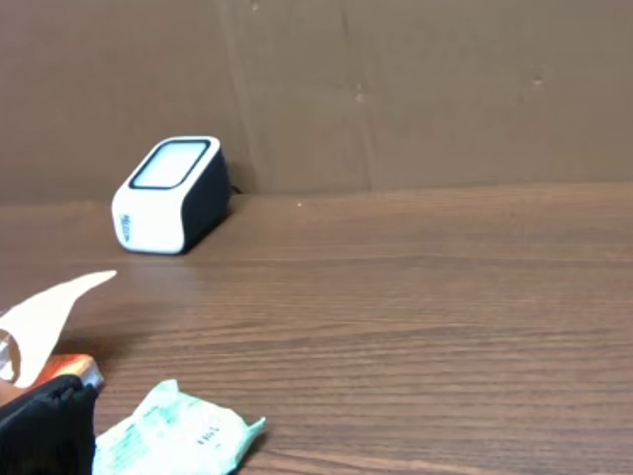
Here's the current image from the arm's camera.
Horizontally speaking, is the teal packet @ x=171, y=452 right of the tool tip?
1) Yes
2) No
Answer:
2
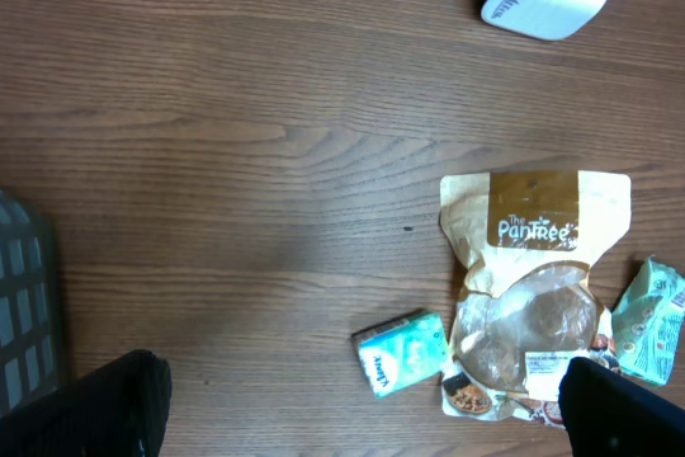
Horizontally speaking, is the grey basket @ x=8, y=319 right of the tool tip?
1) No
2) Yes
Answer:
1
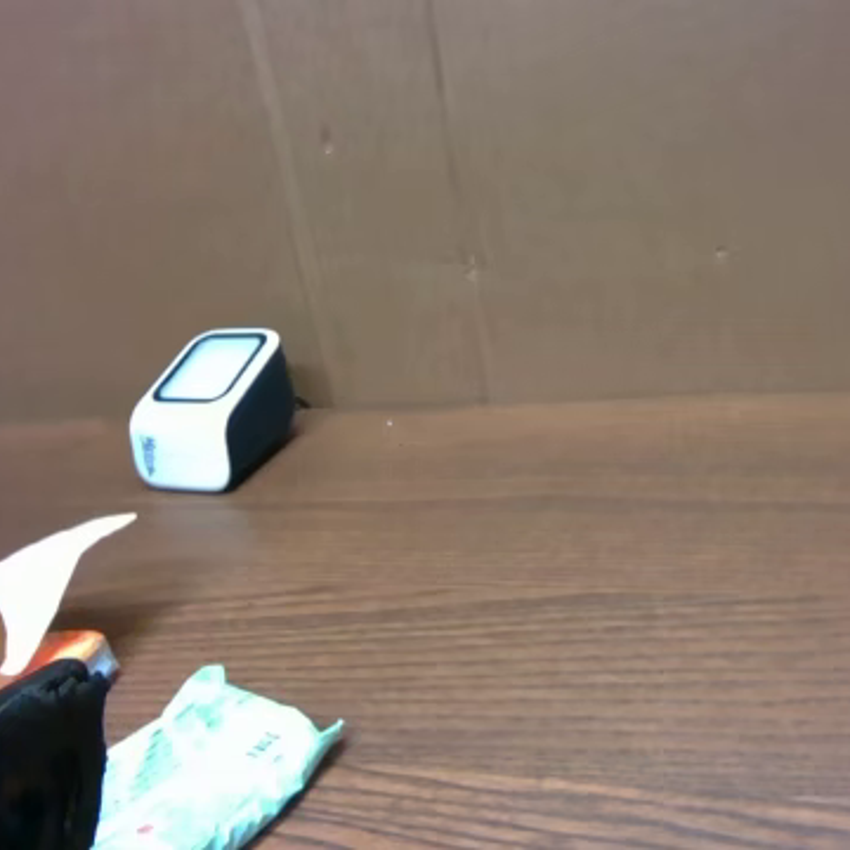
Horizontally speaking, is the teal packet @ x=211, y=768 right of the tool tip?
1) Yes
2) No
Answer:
2
